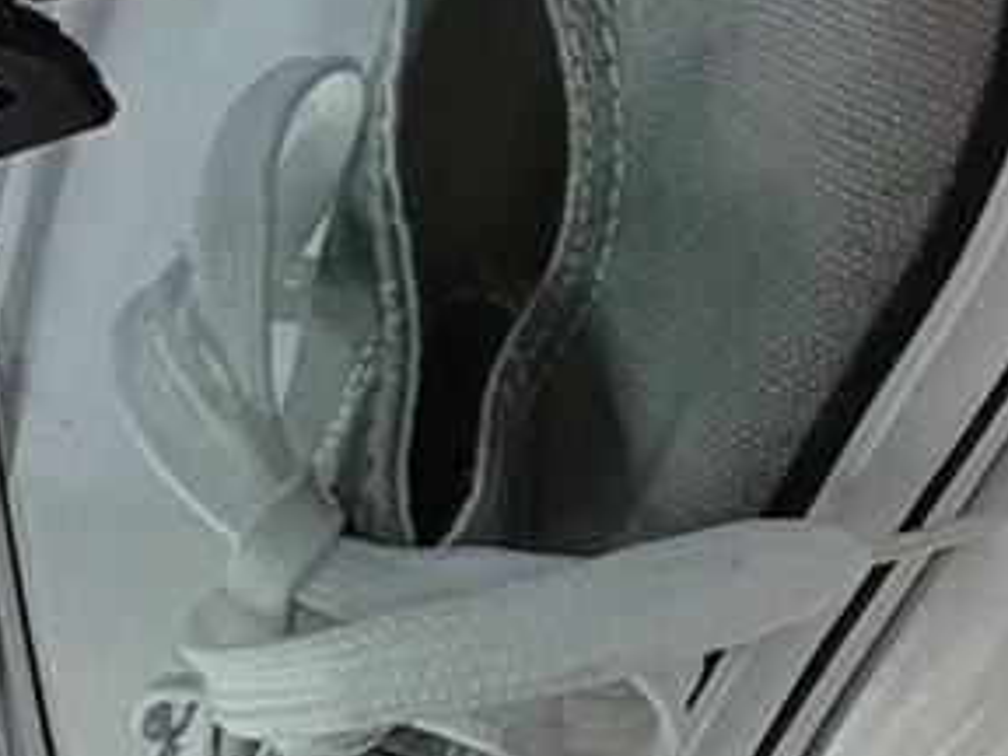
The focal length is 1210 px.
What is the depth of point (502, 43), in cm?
11.1
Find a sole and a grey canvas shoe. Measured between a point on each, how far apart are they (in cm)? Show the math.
Sole: pixel (988, 341), depth ≈ 9.7 cm
Grey canvas shoe: pixel (694, 243), depth ≈ 10.8 cm
Difference across the image ≈ 2.6 cm
Depth difference = 10.8 − 9.7 = 1.1 cm
Straight-line distance = √(difference across the image² + depth difference²) = √(2.6² + 1.1²) = 2.8 cm
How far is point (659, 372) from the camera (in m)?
0.112
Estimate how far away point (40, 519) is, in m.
0.467
